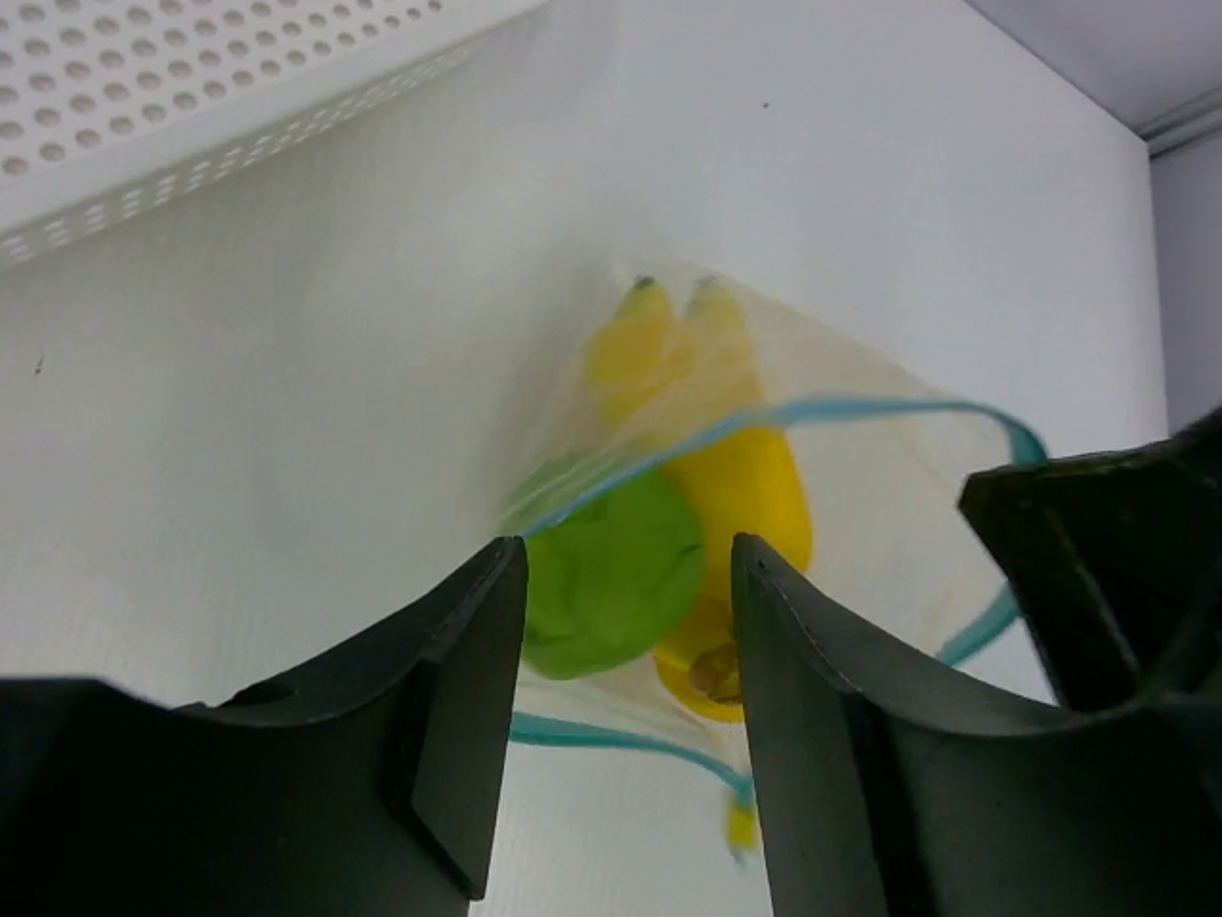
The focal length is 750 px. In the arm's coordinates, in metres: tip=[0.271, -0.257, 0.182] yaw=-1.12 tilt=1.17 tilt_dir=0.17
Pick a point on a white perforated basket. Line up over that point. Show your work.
White perforated basket: at (134, 100)
Spot straight below the gripper: (401, 586)
Offset right in the image ≈ -0.107 m
Offset up in the image ≈ 0.167 m
Image right, in the arm's axes = (cos(yaw), sin(yaw)) = (cos(-1.12), sin(-1.12)) = (0.436, -0.900)
Image up, in the arm's axes = (-sin(yaw), cos(yaw)) = (0.900, 0.436)
Move = offset right × image right + offset up × image up = -0.107 × (0.436, -0.900) + 0.167 × (0.900, 0.436) = (0.104, 0.169) m
New position = tip + move = (0.271, -0.257) + (0.104, 0.169) = (0.375, -0.088) m
Length of the move = √(0.104² + 0.169²) = 0.198 m
Lined up to begin with (within 0.02 m)? 0.198 ≥ 0.02, so no
